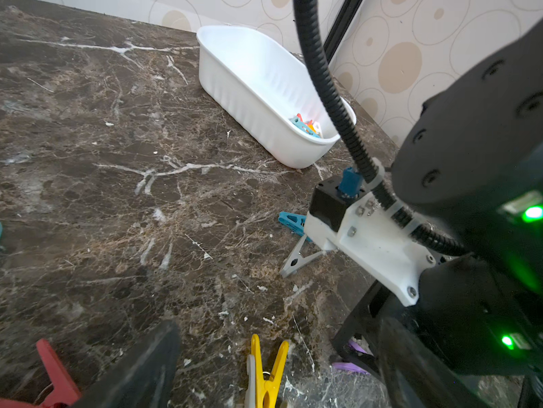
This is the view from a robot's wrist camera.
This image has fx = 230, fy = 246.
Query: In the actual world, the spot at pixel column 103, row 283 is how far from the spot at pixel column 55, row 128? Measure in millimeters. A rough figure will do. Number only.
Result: 161
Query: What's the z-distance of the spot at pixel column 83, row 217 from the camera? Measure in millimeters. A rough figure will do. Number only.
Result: 196
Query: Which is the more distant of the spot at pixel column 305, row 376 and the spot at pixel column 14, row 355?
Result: spot at pixel column 305, row 376
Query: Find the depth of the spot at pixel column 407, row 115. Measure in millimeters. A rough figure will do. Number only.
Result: 564
